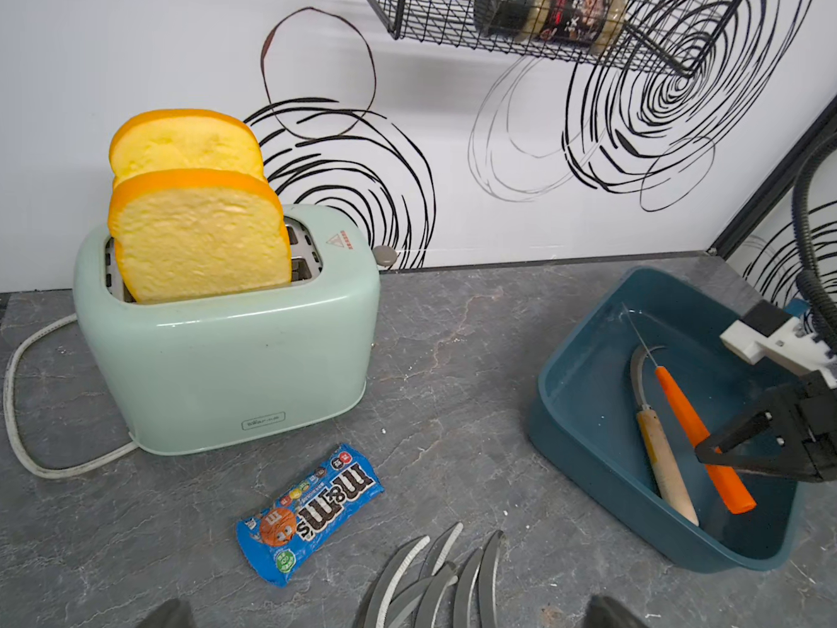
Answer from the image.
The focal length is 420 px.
Question: If the orange-handled sickle were dragged vertically to the bottom of the photo, would the bottom-left quarter contain it?
Answer: no

Question: If we cropped this photo down to only its right half, would the toaster still be in it?
Answer: no

Question: Suppose the toaster leans over sideways onto the orange-handled sickle. Which side of the toaster should be propped, left or right, camera's view?
Answer: right

Question: Once the picture is rotated 180 degrees, which would have the larger top-origin y pixel value, the orange-handled sickle or the toaster?
Answer: the toaster

Question: Printing this photo line by line beginning at the top, would the toaster start printing earlier than the orange-handled sickle?
Answer: yes

